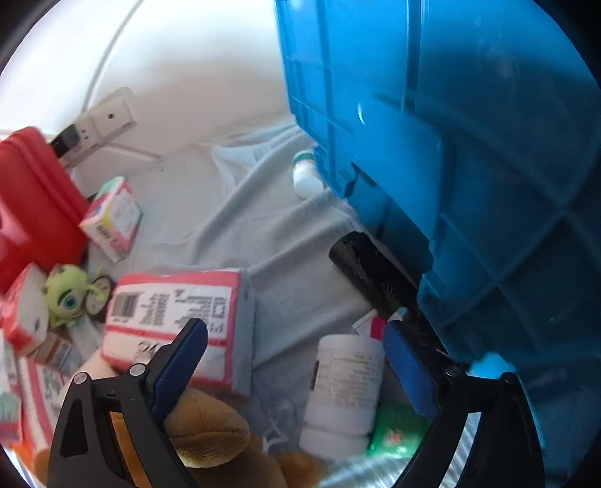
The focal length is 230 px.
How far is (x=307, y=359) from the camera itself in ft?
0.519

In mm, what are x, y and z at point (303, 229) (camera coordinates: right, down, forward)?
(8, -25, 226)

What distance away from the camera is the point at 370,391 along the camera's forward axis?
110mm

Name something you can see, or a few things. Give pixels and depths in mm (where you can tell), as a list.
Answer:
- brown plush toy (210, 432)
- green plush (68, 297)
- blue crate (470, 169): 58 mm
- red-and-white packet (177, 323): 123 mm
- small white bottle (306, 175): 245 mm
- wall socket (101, 124)

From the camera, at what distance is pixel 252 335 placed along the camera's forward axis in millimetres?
163

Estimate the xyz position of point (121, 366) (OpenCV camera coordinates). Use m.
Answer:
(-0.116, 0.074, 0.107)

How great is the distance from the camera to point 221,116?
0.389 m

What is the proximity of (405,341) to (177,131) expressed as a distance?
48.7 cm

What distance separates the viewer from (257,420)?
5.26 inches

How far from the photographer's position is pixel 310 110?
0.511 feet

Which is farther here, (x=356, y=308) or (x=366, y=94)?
(x=356, y=308)

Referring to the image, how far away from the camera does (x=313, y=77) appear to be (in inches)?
4.82

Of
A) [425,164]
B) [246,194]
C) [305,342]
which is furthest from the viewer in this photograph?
[246,194]

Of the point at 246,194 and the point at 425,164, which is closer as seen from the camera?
the point at 425,164

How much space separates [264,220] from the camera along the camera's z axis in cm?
23.8

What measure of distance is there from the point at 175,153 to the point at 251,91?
196 mm

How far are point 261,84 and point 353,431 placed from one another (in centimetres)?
52.8

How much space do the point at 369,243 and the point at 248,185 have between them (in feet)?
0.536
